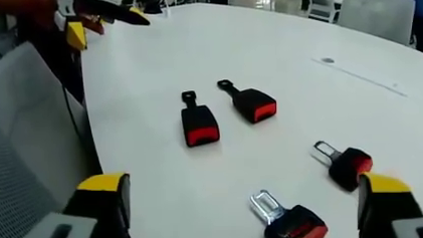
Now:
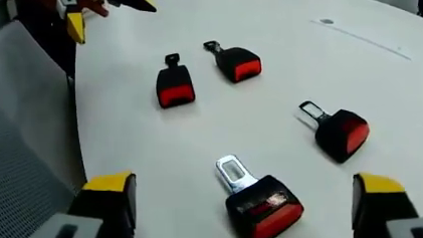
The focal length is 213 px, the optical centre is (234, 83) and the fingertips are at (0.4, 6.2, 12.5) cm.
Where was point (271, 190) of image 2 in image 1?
[302, 216]
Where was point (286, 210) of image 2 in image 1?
[316, 231]
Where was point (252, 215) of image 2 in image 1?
out of view
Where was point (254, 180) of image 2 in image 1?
[286, 210]
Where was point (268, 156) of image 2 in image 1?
[292, 189]
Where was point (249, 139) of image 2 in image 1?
[273, 175]
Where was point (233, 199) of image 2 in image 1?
[272, 226]
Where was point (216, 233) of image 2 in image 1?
out of view
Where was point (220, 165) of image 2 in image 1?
[254, 199]
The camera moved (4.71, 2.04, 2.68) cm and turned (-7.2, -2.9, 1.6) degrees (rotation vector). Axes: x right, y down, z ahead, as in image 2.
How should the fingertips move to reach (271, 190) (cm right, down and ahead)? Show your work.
In image 1: (302, 216)
Lens distortion: too large to triangulate
Depth by eye ≈ 14.6 cm
Right of the camera ≈ 2.8 cm
Down from the camera ≈ 8.1 cm
Offset = (right, down, depth) - fingertips = (2.8, 8.1, 14.6) - (0.4, 6.2, 12.5) = (2.4, 1.9, 2.1) cm
Between the fingers? no
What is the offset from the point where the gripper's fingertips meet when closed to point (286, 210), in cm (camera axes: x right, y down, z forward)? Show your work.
In image 1: (316, 231)
Lens distortion: too large to triangulate
Depth by eye ≈ 13.2 cm
Right of the camera ≈ 3.8 cm
Down from the camera ≈ 9.2 cm
Offset = (right, down, depth) - fingertips = (3.8, 9.2, 13.2) - (0.4, 6.2, 12.5) = (3.4, 3.0, 0.7) cm
Between the fingers? no
